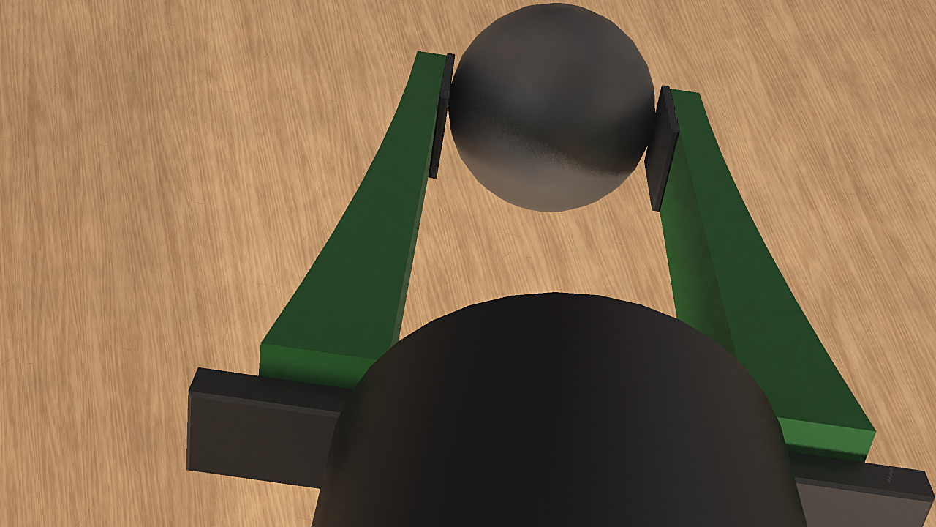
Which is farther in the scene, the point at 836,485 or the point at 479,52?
the point at 479,52

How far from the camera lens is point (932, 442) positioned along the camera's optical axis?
132.4 centimetres

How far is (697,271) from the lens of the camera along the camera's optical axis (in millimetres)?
200

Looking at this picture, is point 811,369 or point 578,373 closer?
point 578,373

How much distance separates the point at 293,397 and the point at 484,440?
0.04 meters

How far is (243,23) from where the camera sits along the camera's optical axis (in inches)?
64.37

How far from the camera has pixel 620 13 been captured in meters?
1.63

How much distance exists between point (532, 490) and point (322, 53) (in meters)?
1.53

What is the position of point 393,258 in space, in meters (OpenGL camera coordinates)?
(-0.011, 0.001, -0.178)

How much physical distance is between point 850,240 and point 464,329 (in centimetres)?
138.8

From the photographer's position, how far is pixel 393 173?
20.2cm

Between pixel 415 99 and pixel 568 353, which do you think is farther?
pixel 415 99

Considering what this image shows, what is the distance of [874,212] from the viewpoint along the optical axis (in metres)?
1.47

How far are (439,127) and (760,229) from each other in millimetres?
1274

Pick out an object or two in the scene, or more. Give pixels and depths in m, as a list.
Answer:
- ball (551, 107): 0.237 m

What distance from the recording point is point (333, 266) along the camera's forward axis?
173 mm

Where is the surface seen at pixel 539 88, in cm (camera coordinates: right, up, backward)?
(1.4, 3.3, -23.8)

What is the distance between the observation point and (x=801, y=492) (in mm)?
154
